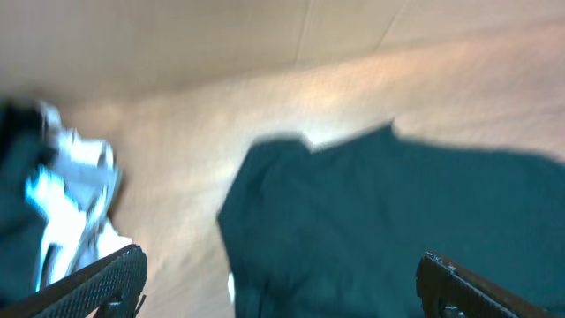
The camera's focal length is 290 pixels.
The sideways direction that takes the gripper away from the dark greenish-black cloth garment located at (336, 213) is left.
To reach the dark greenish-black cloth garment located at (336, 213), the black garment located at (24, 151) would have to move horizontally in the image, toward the right.
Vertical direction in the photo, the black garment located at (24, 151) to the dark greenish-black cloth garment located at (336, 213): down.
